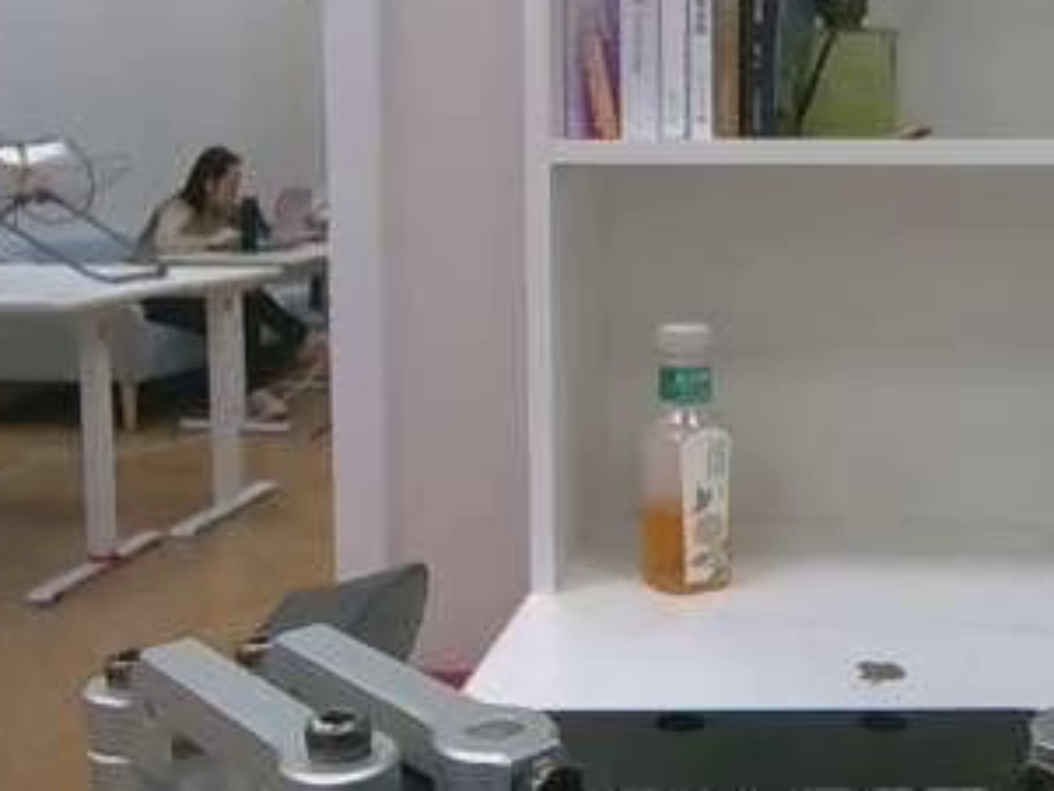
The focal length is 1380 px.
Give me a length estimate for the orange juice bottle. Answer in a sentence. Physically, the orange juice bottle is about 205 mm in length.
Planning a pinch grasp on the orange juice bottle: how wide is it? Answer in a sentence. The width of the orange juice bottle is 67 mm.
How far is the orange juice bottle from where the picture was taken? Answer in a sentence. Along the camera's viewing axis, the orange juice bottle is 1038 mm out.
